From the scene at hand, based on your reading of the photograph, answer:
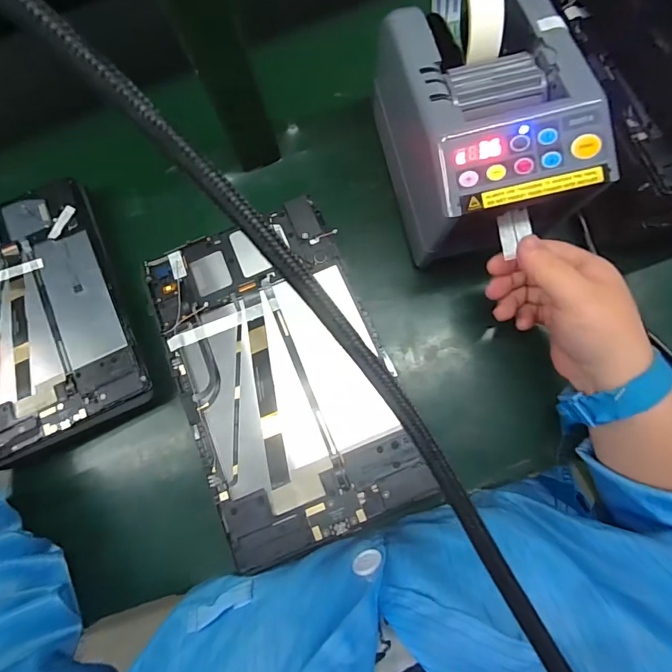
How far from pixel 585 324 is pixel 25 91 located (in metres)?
0.79

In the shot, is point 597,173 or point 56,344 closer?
point 597,173

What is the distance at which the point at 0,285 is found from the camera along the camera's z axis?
0.37m

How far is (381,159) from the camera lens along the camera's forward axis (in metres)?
0.40

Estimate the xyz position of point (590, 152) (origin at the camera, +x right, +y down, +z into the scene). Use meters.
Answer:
(0.153, -0.112, 0.254)

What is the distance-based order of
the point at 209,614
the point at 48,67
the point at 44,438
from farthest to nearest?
1. the point at 48,67
2. the point at 44,438
3. the point at 209,614

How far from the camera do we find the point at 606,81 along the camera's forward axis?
31.4 cm

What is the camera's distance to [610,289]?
26.3 cm

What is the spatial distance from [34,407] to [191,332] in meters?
0.16

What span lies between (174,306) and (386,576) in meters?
0.23

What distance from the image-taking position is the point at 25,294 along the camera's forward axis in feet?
1.20

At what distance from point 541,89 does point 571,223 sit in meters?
0.14

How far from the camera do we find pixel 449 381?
0.36m

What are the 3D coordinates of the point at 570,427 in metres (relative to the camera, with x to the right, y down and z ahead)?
(0.169, 0.066, 0.312)

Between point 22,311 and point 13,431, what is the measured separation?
10.7 centimetres

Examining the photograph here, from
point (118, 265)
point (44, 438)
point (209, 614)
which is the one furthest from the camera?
point (118, 265)

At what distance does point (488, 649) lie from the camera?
19.0 centimetres

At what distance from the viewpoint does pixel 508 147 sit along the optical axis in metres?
0.25

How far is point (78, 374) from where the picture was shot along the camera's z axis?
1.143ft

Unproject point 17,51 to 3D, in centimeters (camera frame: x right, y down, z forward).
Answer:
(-46.5, -41.6, 56.9)

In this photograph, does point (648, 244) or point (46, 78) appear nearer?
point (648, 244)

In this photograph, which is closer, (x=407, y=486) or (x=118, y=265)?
(x=407, y=486)

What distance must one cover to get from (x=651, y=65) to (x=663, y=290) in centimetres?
19.3
